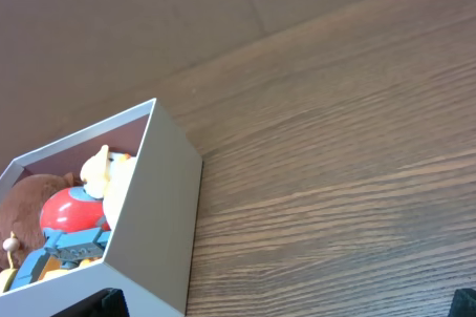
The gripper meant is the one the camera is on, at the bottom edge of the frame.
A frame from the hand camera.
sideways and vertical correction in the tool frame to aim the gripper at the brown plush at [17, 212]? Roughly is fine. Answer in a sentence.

Move the gripper 10 inches to the left and 3 inches down.

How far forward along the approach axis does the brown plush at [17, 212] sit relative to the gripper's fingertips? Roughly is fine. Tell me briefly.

Approx. 8 inches.

